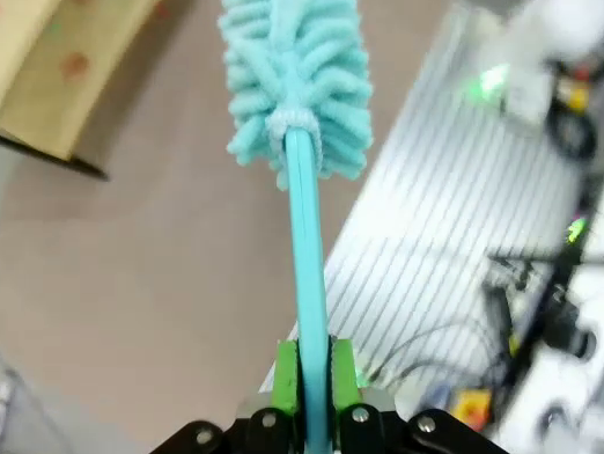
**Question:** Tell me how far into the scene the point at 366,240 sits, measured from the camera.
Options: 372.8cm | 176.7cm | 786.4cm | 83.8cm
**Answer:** 83.8cm

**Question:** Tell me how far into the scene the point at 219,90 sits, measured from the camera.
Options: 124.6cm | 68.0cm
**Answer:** 68.0cm

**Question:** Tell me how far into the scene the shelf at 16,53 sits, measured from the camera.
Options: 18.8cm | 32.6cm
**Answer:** 32.6cm

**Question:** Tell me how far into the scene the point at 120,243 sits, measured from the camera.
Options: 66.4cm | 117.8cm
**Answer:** 66.4cm

